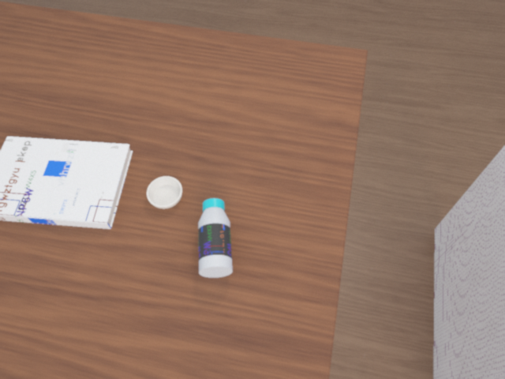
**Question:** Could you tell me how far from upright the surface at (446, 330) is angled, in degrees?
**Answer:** About 0 degrees

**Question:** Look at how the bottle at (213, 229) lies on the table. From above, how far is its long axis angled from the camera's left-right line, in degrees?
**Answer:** About 86 degrees

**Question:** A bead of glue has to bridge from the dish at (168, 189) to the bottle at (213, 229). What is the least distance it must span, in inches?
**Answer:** About 1.5 in

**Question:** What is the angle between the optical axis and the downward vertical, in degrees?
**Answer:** About 30 degrees

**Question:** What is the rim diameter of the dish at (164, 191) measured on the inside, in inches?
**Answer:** About 1.8 in

